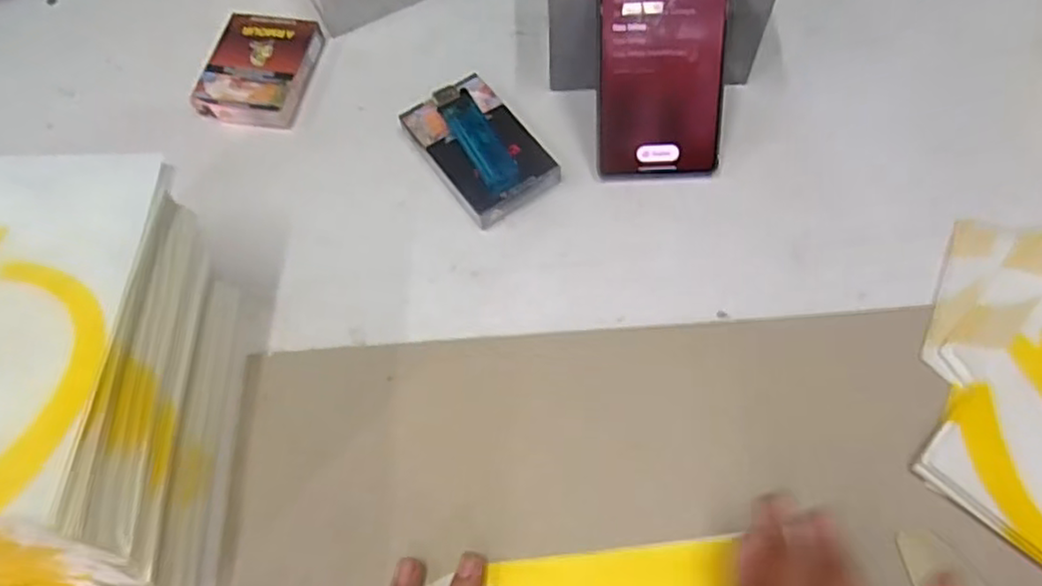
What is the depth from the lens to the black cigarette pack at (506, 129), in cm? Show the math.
Edge pixels: (428, 97), (516, 209)
Actual span across the line of sight ≈ 9.0 cm
Span in the image = √((516 − 428)² + (209 − 97)²) = 142 px
Focal length ≈ 670 px
Depth = focal length × actual span ÷ span in the image = 670 × 9.0 ÷ 142 = 42.5 cm
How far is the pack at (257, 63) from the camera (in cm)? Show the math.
Edge pixels: (281, 17), (237, 124)
Actual span across the line of sight ≈ 8.1 cm
Span in the image = √((281 − 237)² + (124 − 17)²) = 116 px
Depth = focal length × actual span ÷ span in the image = 670 × 8.1 ÷ 116 = 46.8 cm
